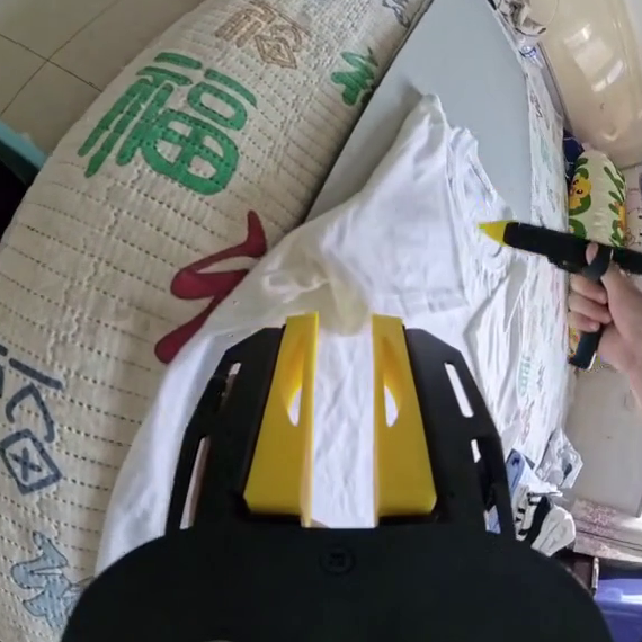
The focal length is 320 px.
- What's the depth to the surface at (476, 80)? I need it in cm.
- 50.0 cm
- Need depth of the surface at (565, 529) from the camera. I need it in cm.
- 47.9 cm
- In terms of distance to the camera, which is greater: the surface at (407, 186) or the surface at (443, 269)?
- the surface at (443, 269)
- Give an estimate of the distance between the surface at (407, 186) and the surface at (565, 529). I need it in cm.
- 78.4 cm
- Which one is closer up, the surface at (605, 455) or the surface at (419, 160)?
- the surface at (419, 160)
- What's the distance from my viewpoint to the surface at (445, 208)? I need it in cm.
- 37.4 cm
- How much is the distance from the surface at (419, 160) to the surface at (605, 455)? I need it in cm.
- 224.0 cm
